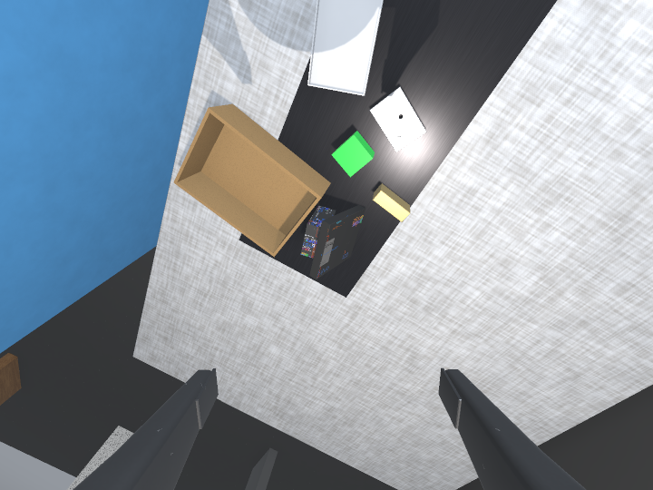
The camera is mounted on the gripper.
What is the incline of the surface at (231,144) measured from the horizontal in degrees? ~0 degrees
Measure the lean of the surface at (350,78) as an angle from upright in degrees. ~90 degrees
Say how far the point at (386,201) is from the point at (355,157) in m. ~0.080 meters
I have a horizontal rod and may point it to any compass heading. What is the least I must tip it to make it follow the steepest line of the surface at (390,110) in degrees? ~0 degrees
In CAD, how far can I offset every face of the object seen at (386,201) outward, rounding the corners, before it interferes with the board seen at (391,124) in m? ~0.053 meters
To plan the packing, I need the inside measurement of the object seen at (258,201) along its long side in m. ~0.182 meters
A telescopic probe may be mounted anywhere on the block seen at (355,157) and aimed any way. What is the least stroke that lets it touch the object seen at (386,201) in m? ~0.044 meters
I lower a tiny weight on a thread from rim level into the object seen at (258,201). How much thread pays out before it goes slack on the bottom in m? ~0.066 meters
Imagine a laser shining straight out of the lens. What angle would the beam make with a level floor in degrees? ~60 degrees
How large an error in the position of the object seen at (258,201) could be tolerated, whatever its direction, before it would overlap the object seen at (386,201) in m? ~0.070 meters
